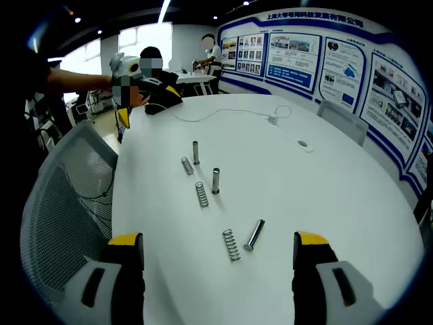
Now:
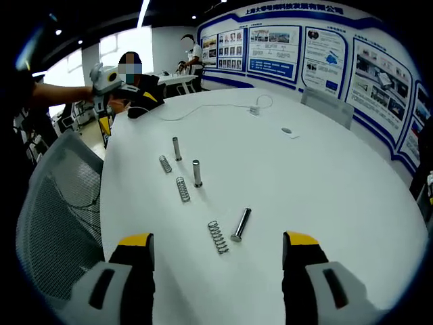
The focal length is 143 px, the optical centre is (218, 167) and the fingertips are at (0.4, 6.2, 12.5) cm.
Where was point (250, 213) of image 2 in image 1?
[263, 225]
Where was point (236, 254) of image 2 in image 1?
[247, 263]
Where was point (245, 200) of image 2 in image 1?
[260, 211]
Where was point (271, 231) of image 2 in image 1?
[282, 242]
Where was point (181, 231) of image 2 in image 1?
[197, 236]
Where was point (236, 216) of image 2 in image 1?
[250, 226]
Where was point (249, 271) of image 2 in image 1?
[257, 279]
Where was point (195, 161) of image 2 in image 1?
[216, 169]
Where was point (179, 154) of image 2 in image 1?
[197, 158]
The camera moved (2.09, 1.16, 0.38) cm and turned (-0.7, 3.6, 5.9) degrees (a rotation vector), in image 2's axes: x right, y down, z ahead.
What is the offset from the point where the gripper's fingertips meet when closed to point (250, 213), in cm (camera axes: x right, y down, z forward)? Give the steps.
Same point in image 1: (263, 225)
Lens distortion: too large to triangulate
Depth by eye: about 22.2 cm
Right of the camera: about 5.1 cm
Down from the camera: about 7.5 cm
Offset = (right, down, depth) - fingertips = (5.1, 7.5, 22.2) - (0.4, 6.2, 12.5) = (4.7, 1.3, 9.7) cm
Would the fingertips close on that exact spot? no
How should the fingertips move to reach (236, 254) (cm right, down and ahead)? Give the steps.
Same point in image 1: (247, 263)
Lens distortion: too large to triangulate
Depth by eye: about 17.7 cm
Right of the camera: about 2.5 cm
Down from the camera: about 12.4 cm
Offset = (right, down, depth) - fingertips = (2.5, 12.4, 17.7) - (0.4, 6.2, 12.5) = (2.1, 6.2, 5.2) cm
Would the fingertips close on that exact spot? no
